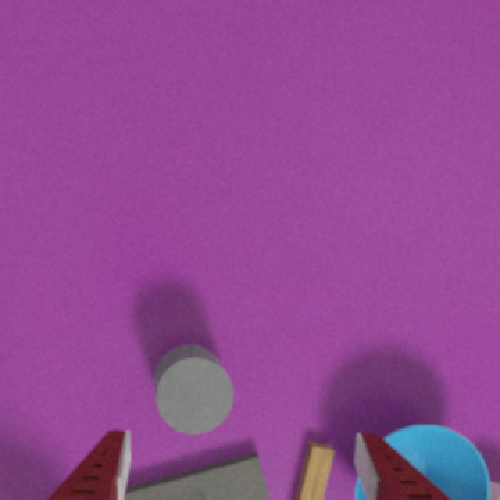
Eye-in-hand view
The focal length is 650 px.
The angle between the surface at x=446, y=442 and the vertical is 32°.
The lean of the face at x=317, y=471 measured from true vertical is 90°.
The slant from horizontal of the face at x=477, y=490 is 65°.
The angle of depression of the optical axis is 80°.
